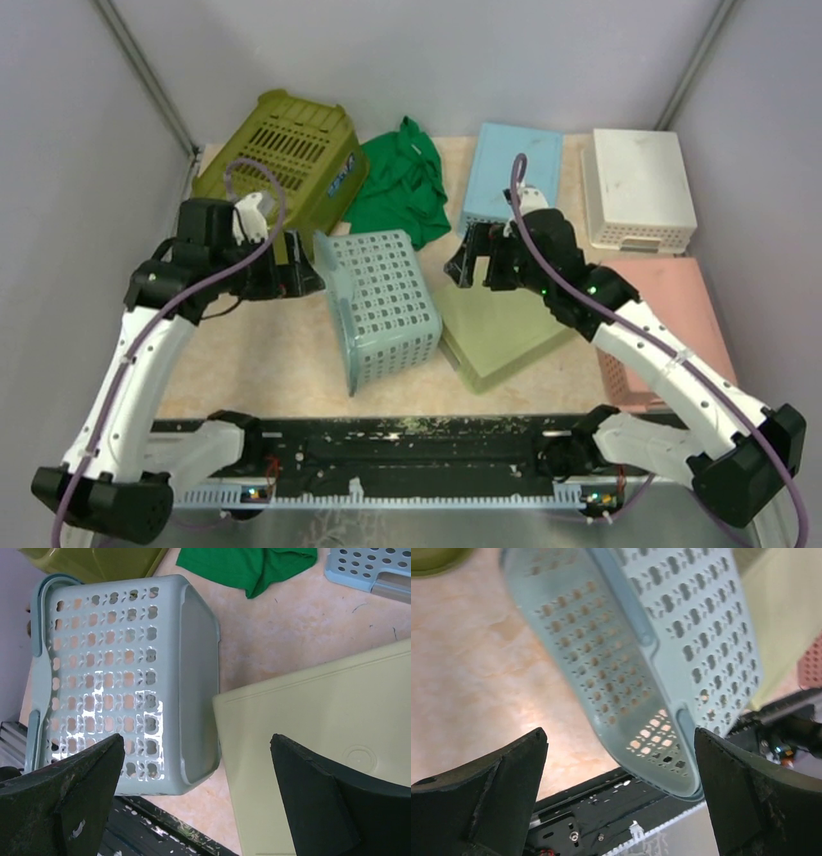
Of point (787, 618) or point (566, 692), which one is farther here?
point (787, 618)

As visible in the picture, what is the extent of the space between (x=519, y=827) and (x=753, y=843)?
94mm

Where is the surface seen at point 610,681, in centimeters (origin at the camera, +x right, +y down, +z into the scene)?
(-1.4, -3.1, 37.6)

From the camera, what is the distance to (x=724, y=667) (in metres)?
0.24

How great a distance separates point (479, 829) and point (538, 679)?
27.4 centimetres

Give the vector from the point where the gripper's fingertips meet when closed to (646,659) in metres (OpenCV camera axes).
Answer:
(0.017, -0.049, 0.023)

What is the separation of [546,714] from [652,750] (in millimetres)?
154

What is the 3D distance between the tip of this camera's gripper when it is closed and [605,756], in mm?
261

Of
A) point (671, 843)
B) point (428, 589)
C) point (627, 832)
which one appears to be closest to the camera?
point (428, 589)

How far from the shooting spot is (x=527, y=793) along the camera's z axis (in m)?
0.12

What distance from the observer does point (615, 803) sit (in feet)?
1.38

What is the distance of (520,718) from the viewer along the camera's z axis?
1.100ft

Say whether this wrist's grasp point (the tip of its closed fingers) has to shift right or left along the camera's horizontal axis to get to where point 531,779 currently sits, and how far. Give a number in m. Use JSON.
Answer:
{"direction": "left", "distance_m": 0.045}

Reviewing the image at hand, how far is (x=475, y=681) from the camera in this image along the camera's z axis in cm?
30.6

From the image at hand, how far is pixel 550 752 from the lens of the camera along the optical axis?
36.2 cm

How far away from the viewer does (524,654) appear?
0.32 m

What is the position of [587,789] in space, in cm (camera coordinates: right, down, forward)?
(-5.2, 13.9, 39.8)

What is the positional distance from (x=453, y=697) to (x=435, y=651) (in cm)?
5.6

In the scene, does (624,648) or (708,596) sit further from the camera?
(624,648)

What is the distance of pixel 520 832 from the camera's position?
0.363 feet

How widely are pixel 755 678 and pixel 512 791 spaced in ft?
0.90

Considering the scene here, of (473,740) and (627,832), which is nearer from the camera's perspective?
(473,740)

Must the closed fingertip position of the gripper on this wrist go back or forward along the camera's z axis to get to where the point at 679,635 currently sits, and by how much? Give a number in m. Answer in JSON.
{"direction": "forward", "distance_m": 0.050}

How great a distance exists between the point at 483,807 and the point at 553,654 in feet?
0.91

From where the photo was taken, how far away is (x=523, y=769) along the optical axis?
0.374 ft

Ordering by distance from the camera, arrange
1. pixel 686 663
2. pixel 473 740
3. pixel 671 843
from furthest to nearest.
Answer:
pixel 671 843, pixel 473 740, pixel 686 663

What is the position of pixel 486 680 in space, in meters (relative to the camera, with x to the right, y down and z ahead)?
(-0.166, -0.027, 0.310)
